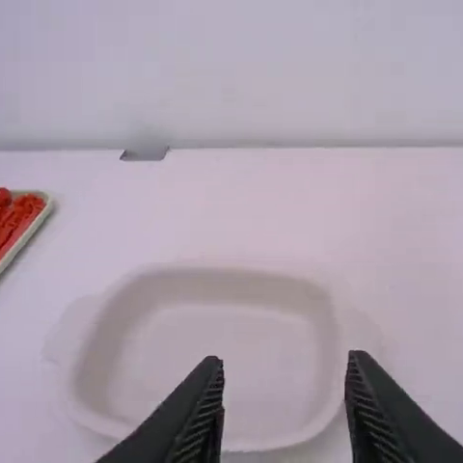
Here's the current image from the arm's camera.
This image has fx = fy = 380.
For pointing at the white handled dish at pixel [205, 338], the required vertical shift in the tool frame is down.
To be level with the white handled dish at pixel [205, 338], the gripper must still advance 17.5 cm.
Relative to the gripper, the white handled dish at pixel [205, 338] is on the left.
